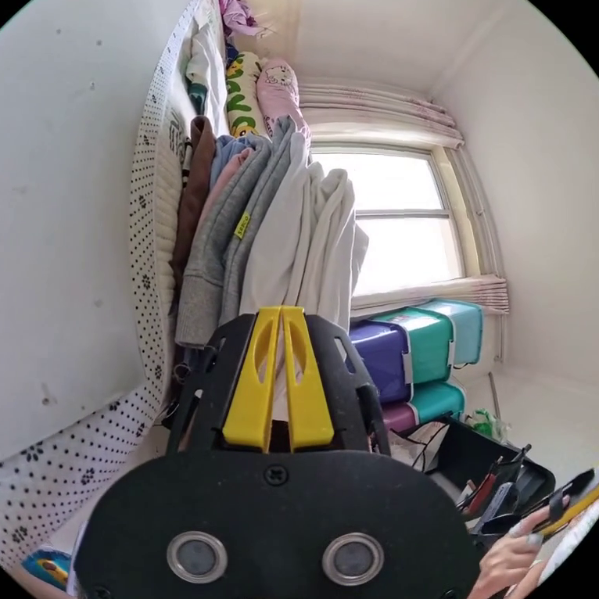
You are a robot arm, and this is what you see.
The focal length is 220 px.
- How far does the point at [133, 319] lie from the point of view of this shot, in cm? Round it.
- About 15cm.
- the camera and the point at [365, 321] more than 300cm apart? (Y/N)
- N
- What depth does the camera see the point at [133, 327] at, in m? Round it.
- Somewhere near 0.14m.
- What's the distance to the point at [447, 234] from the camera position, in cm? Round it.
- Looks like 208cm.
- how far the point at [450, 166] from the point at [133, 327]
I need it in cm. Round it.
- 299cm
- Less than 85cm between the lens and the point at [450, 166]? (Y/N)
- N
